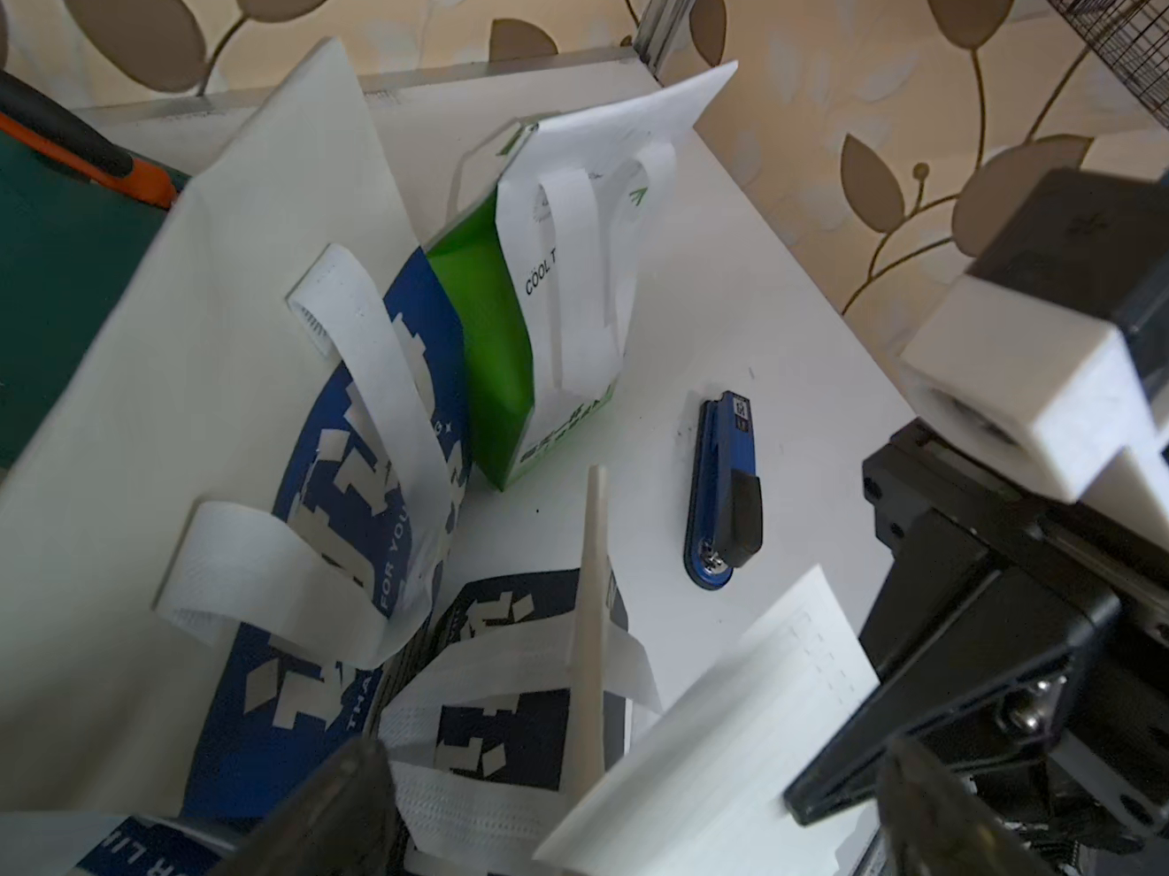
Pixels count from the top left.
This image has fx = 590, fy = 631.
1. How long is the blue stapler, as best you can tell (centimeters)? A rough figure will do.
Approx. 15 cm.
